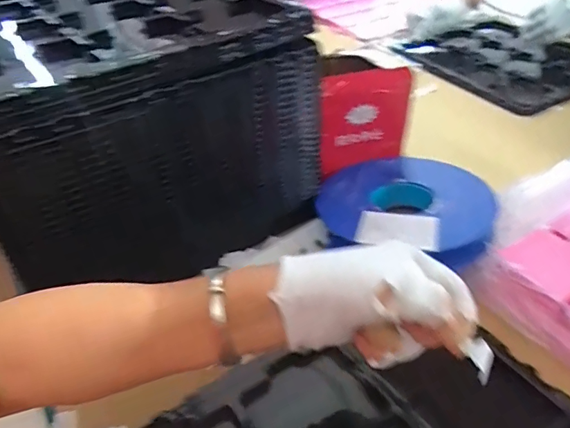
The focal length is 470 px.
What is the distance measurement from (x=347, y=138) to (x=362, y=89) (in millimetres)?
64

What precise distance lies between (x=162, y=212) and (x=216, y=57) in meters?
0.19

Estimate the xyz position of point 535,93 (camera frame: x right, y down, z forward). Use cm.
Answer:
(45.1, -21.6, 84.0)

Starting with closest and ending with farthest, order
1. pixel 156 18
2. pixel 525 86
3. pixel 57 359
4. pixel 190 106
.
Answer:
pixel 57 359 < pixel 190 106 < pixel 156 18 < pixel 525 86

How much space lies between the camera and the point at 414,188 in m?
0.57

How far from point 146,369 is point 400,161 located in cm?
44.2

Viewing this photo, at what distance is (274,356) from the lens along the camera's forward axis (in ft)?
1.32

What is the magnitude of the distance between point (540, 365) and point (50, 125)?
478 mm

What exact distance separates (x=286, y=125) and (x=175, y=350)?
0.908 ft

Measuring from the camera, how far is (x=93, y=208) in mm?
481

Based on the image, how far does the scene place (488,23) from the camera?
106.4 centimetres

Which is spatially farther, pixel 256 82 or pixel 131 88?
pixel 256 82

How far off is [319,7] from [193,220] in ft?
2.87

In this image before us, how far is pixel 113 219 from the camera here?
0.51 metres

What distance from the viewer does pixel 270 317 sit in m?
0.29

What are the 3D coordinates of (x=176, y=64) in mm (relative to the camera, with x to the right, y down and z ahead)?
(-94, -129, 405)

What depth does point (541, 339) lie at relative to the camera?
0.46 metres

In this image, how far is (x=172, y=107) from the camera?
40.3 centimetres

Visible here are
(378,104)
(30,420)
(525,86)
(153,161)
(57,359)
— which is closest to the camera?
(57,359)

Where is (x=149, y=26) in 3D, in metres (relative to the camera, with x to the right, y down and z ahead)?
(-0.144, -0.199, 0.495)

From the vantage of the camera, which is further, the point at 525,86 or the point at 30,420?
the point at 30,420

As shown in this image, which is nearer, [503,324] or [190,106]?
[190,106]

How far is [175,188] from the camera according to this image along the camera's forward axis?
50.2 centimetres
